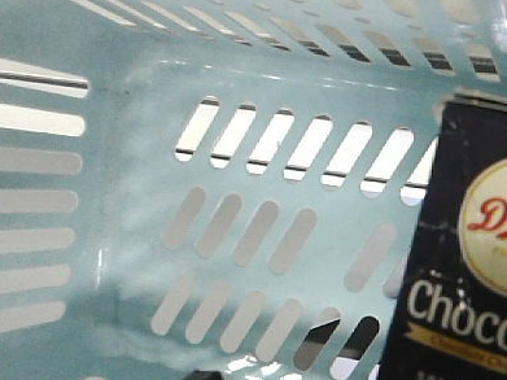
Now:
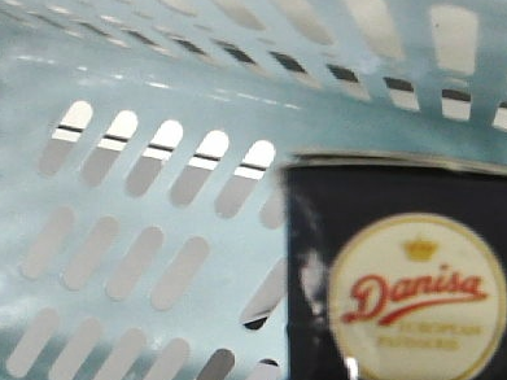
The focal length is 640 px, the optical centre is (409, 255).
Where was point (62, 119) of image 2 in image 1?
[195, 112]
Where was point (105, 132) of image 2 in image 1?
[230, 121]
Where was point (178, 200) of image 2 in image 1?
[290, 177]
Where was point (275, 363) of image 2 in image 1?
[375, 319]
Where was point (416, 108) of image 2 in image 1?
[496, 78]
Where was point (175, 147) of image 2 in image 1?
[287, 131]
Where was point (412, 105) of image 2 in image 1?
[493, 76]
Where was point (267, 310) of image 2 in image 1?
[367, 274]
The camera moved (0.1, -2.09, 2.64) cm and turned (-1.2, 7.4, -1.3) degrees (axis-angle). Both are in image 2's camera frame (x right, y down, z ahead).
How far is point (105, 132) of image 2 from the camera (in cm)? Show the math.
Match in image 1: (230, 121)
Lens distortion: small
With the camera's turn undone = (230, 121) rotated by (1.2, -7.4, 1.3) degrees = (139, 95)
Parallax in y = 95 - 132 = -37 px
Pixels from centre = 95 - 255 = -160 px
Depth = (focal length · move down - pixels from centre · move ahead) / parallax = (640 · (-2.09) - (-160) · 2.64) / (-37) = (-1337.6 - (-422.4)) / (-37) = -915.2 / (-37) = 24.7 cm
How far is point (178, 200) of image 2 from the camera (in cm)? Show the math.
Match in image 1: (290, 177)
Lens distortion: small
With the camera's turn undone = (290, 177) rotated by (1.2, -7.4, 1.3) degrees = (203, 157)
Parallax in y = 157 - 200 = -43 px
Pixels from centre = 157 - 255 = -98 px
Depth = (focal length · move down - pixels from centre · move ahead) / parallax = (640 · (-2.09) - (-98) · 2.64) / (-43) = (-1337.6 - (-258.72)) / (-43) = -1078.88 / (-43) = 25.1 cm
